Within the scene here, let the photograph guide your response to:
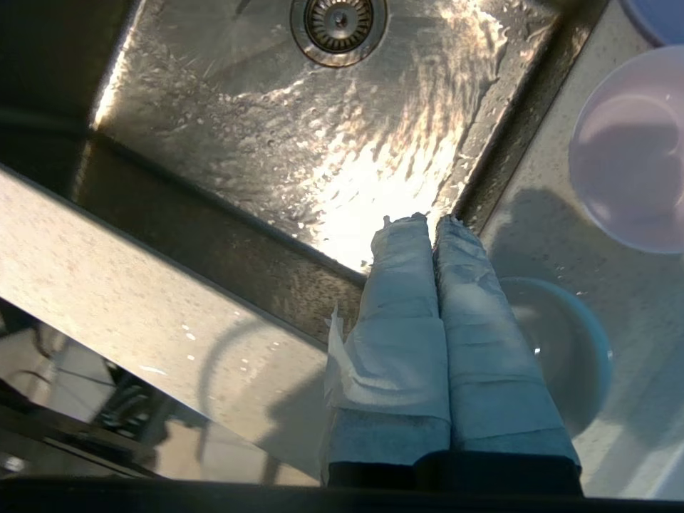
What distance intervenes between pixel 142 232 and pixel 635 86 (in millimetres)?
398

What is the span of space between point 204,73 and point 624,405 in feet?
1.930

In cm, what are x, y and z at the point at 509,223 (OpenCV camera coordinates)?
(12.4, -2.5, 33.1)

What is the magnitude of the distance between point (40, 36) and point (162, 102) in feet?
0.446

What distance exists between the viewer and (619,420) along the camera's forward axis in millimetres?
318

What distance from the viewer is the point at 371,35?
555mm

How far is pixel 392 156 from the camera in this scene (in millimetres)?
568

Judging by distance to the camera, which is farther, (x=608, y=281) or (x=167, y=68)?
(x=167, y=68)

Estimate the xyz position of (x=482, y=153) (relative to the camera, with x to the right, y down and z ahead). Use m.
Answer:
(0.170, -0.125, 0.543)

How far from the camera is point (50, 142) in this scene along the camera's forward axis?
0.550 metres

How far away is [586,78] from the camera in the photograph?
0.309 metres

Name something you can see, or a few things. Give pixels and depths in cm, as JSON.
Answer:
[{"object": "bowl", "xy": [675, 145], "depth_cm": 28.4}, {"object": "small pale blue round dish", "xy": [567, 356], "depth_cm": 31.4}]

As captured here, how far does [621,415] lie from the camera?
317 millimetres

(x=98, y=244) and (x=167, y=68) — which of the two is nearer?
(x=98, y=244)

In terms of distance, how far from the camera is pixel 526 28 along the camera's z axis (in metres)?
0.517

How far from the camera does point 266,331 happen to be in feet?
1.220

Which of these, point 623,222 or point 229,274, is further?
point 229,274

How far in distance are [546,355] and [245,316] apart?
23.2 centimetres
